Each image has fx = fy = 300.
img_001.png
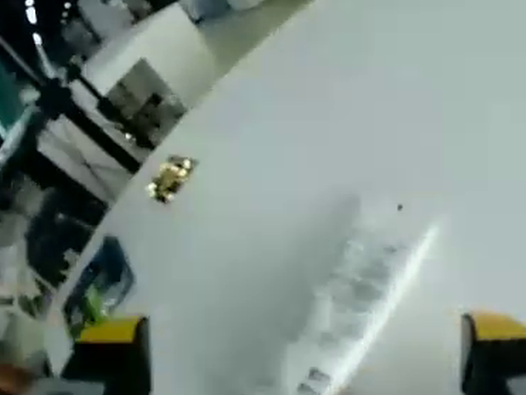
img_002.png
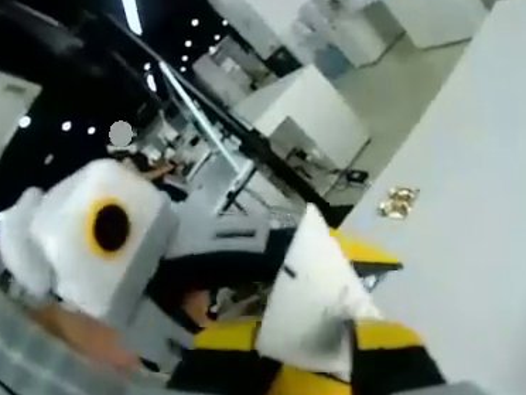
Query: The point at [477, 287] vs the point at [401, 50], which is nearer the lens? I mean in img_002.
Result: point at [477, 287]
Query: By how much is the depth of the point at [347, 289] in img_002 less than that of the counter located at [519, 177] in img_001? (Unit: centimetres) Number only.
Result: 4.3
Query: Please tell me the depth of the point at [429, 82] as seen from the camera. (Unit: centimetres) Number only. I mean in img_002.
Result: 192.9
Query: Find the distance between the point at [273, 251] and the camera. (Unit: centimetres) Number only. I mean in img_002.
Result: 14.9
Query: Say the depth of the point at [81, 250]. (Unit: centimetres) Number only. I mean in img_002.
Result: 11.1
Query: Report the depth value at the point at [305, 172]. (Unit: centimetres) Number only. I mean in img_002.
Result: 228.8
